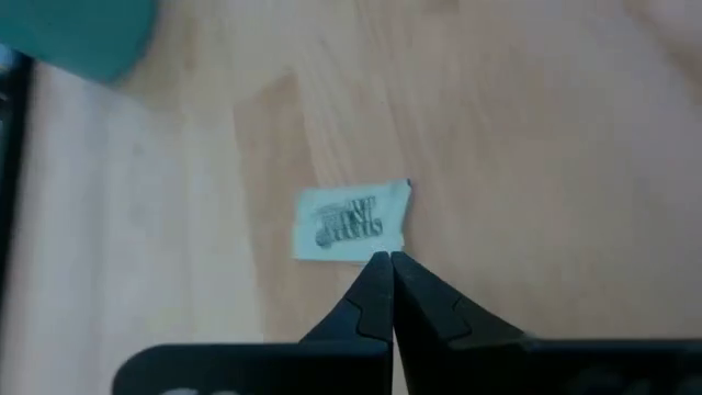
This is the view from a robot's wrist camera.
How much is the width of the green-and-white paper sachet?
3.4 cm.
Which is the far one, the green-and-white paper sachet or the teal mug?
The teal mug.
